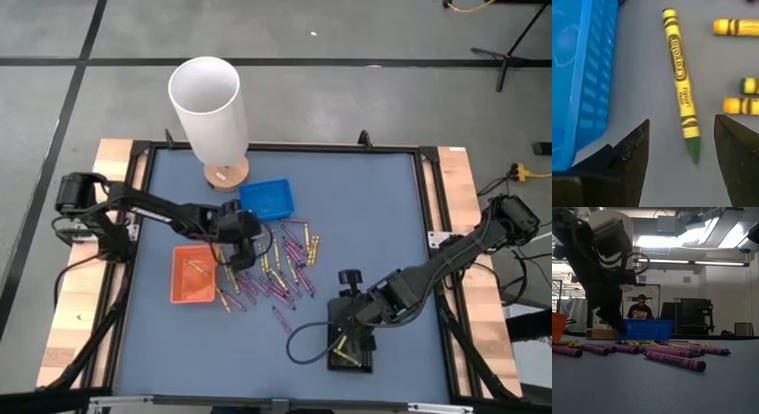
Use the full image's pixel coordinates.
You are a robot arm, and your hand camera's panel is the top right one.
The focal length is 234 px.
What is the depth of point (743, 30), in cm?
13.1
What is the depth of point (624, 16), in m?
0.152
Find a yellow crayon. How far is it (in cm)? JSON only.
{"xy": [680, 77], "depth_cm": 13.3}
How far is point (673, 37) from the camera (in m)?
0.138
